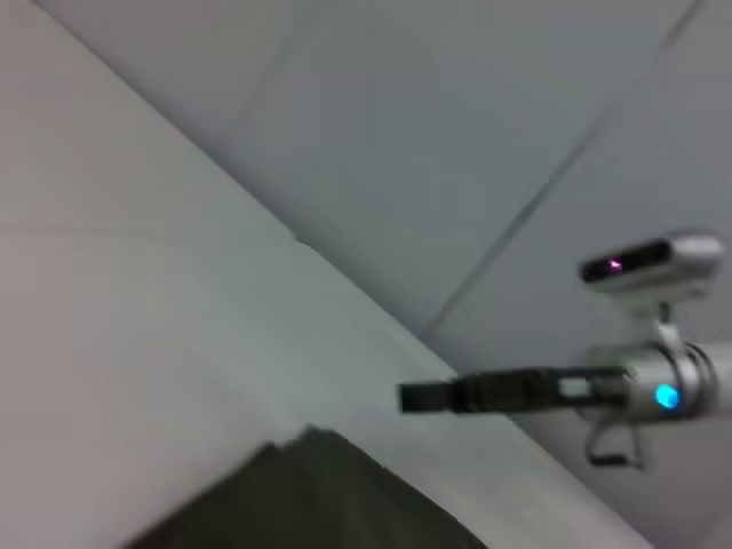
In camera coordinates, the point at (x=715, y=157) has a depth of 29.7 in.
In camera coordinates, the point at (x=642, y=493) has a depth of 30.8 in.
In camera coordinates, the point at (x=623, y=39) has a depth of 30.7 in.
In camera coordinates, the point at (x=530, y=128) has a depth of 32.5 in.
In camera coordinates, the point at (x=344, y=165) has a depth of 36.1 in.
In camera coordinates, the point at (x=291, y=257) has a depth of 31.6 in.
